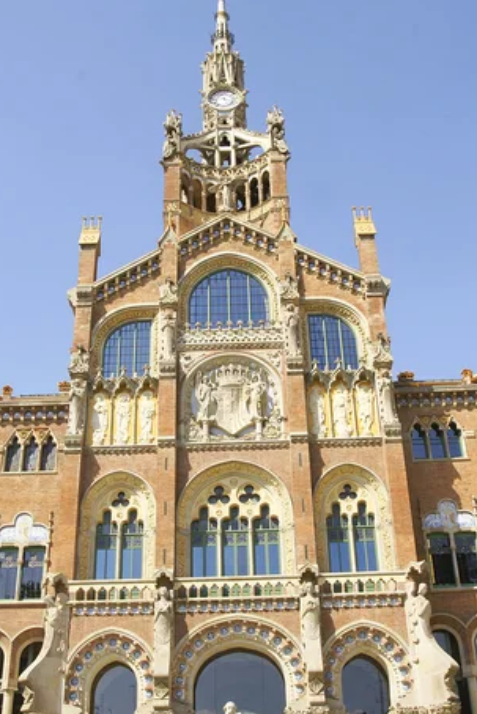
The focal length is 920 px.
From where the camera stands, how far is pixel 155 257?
140 ft

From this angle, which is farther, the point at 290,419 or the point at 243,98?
the point at 243,98

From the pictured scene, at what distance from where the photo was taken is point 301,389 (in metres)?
37.9

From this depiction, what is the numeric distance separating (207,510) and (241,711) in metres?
7.60

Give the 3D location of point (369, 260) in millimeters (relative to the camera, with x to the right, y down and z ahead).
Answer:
(5970, -4426, 42089)

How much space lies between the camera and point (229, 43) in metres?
61.7

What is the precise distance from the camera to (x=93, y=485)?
36.4 m

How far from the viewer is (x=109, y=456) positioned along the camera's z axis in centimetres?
3714

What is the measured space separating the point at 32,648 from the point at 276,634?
10.1 metres

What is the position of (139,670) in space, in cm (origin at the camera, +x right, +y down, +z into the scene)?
(-351, 1111, 3250)

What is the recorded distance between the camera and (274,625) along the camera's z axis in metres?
32.9

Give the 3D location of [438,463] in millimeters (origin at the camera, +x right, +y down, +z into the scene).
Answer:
(8517, 4526, 39270)

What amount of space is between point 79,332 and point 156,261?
17.3ft

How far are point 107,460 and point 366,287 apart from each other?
45.3 ft

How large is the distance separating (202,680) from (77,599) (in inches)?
213

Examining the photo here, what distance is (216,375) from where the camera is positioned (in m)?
39.2

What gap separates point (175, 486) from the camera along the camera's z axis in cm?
3579

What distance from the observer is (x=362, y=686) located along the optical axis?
3370cm

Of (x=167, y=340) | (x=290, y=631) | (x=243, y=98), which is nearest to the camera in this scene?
(x=290, y=631)

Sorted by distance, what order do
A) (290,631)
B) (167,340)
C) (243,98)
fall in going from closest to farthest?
1. (290,631)
2. (167,340)
3. (243,98)

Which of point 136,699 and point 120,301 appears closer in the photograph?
point 136,699

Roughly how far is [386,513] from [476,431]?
21.7 ft
